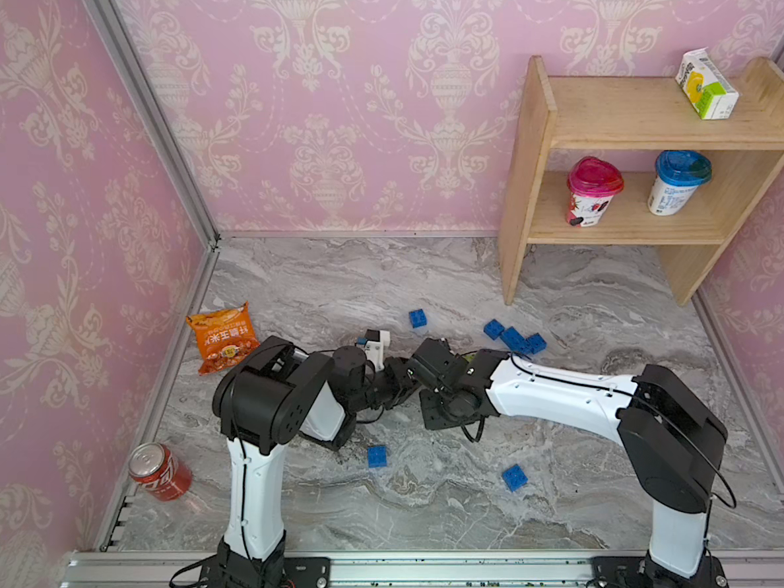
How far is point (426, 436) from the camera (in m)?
0.906
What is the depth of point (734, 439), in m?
0.900
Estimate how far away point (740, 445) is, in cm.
89.4
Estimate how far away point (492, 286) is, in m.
1.130
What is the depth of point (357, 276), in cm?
114.6
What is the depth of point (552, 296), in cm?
110.9
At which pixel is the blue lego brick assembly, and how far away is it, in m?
(534, 343), 1.008 m
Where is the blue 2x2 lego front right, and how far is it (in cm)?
(514, 478), 83.8 cm
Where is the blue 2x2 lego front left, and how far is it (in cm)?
(379, 457), 86.2 cm
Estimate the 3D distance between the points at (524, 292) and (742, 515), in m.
0.561
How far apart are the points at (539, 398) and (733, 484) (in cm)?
52.9
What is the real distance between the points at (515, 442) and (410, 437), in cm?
19.3
